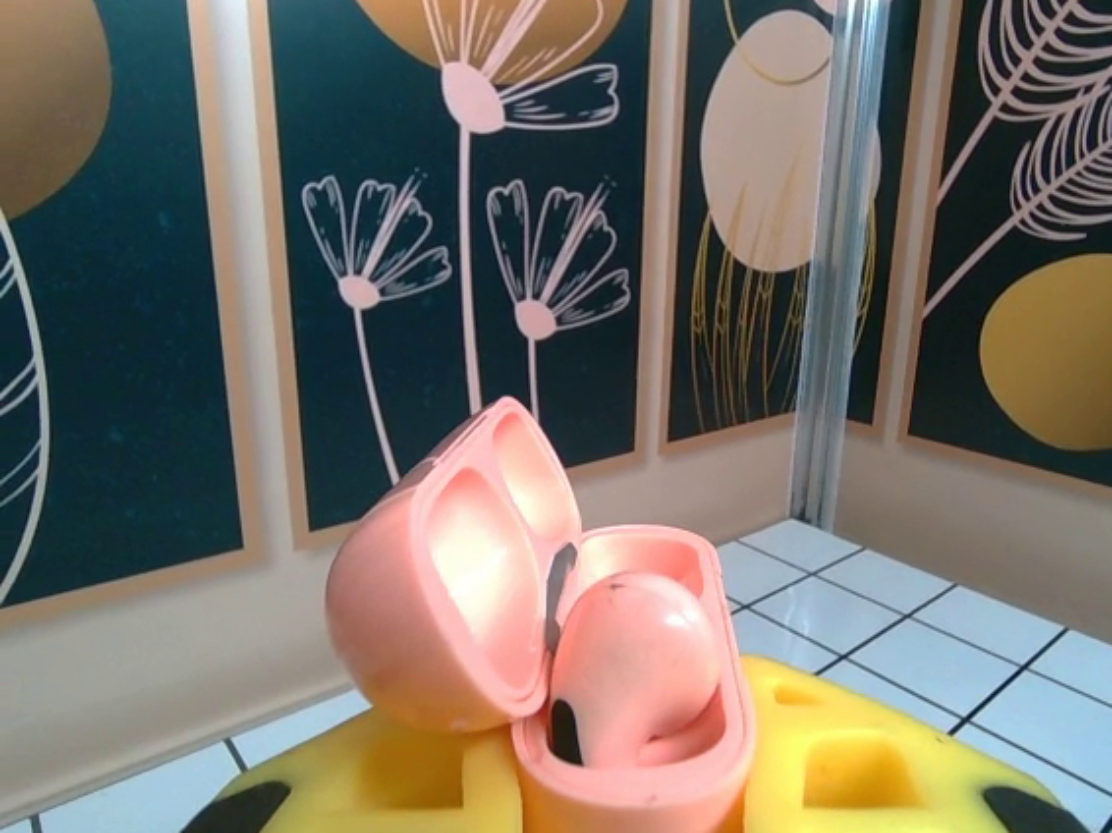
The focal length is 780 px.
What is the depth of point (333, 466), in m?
0.54
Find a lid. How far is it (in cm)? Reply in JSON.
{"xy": [443, 602], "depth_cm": 5.9}
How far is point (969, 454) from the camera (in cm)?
79.3
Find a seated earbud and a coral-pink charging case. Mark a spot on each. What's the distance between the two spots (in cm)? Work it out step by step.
Seated earbud: pixel (635, 674), depth ≈ 6.5 cm
Coral-pink charging case: pixel (596, 822), depth ≈ 6.0 cm
Difference across the image ≈ 1.0 cm
Depth difference = 6.5 - 6.0 = 0.5 cm
Straight-line distance = √(difference across the image² + depth difference²) = √(1.0² + 0.5²) = 1.1 cm
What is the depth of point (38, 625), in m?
0.45
